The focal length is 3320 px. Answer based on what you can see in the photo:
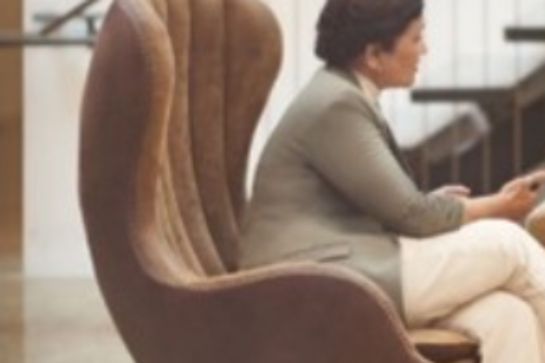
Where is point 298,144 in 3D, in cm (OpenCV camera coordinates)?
(4, -6, 571)

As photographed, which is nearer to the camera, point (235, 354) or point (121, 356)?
point (235, 354)

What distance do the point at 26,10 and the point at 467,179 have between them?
209cm

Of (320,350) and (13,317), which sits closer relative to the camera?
(320,350)

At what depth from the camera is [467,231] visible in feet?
18.8

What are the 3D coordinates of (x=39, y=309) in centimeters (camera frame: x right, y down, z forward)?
(-78, 43, 1119)

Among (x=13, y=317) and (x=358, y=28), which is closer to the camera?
(x=358, y=28)

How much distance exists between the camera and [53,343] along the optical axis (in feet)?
32.8

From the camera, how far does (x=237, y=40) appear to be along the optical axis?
19.5ft

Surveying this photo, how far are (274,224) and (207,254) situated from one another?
0.20 meters

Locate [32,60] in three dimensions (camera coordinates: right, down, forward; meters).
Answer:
(-0.88, -0.45, 12.27)

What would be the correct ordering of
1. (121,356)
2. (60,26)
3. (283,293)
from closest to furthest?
(283,293), (121,356), (60,26)

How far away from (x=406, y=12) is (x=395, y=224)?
42 cm

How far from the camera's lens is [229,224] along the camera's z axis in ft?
19.6

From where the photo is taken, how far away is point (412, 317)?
18.6 feet

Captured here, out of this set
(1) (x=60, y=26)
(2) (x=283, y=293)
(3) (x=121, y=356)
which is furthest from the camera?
(1) (x=60, y=26)

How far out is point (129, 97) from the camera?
210 inches

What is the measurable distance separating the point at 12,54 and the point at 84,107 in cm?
900

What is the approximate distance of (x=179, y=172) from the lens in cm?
586

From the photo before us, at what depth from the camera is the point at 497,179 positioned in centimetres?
1107

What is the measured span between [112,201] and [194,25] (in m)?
0.61

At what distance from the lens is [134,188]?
5.35 m

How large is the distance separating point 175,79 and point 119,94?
1.48 ft
